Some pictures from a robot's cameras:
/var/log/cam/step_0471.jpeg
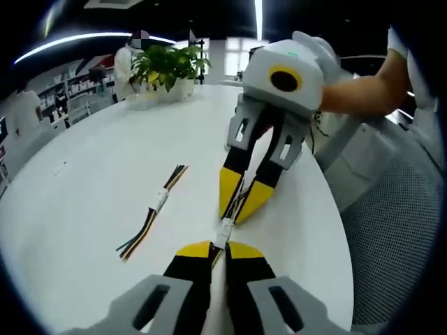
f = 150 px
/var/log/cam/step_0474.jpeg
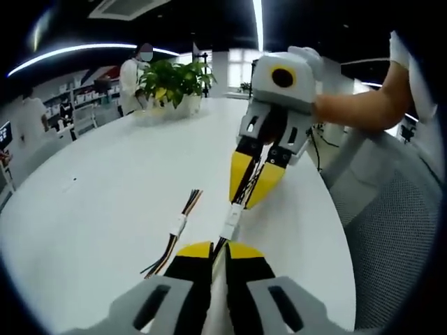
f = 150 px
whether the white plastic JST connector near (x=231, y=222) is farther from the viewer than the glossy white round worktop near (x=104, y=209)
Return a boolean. false
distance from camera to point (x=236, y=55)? 4.03 meters
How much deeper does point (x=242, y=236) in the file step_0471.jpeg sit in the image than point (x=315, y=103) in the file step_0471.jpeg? 0.04 meters
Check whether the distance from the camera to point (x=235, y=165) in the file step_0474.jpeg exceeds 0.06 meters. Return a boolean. true
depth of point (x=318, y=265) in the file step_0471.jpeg 0.11 meters
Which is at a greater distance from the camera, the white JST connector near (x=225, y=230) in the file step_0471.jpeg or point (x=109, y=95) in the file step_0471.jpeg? point (x=109, y=95) in the file step_0471.jpeg
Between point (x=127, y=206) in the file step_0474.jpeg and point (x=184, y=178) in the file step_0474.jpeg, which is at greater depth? point (x=184, y=178) in the file step_0474.jpeg
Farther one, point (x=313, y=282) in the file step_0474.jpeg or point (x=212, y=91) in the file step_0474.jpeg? point (x=212, y=91) in the file step_0474.jpeg
